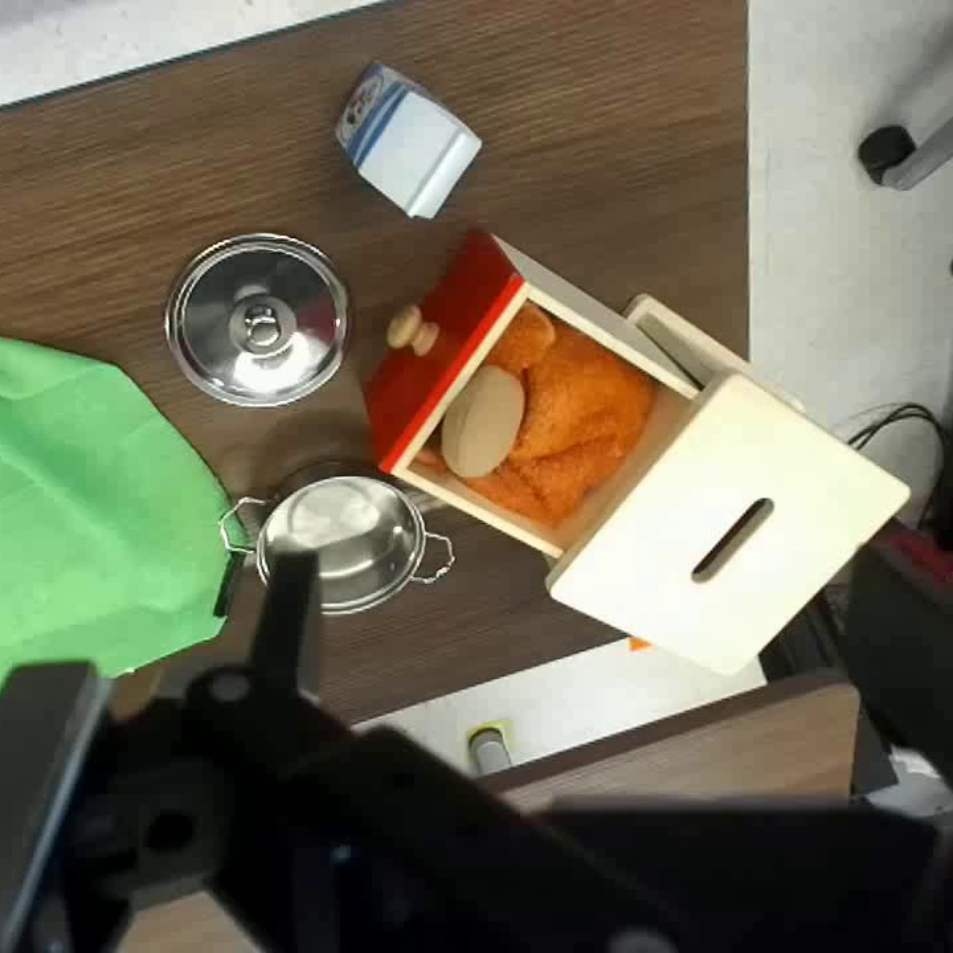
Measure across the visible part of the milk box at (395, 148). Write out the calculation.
Real size ≈ 4.3 cm
Edge pixels: (368, 183), (435, 99)
Size in the image = √((435 − 368)² + (183 − 99)²) = 107 px
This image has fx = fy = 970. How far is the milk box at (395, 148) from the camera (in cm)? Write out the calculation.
Distance = focal length × real size / size in the image = 970 × 4.3 / 107 = 39.0 cm
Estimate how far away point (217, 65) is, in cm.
43.9
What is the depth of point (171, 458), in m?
0.533
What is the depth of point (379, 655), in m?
0.649
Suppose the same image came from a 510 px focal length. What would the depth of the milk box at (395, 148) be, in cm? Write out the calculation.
Distance = focal length × real size / size in the image = 510 × 4.3 / 107 = 20.5 cm
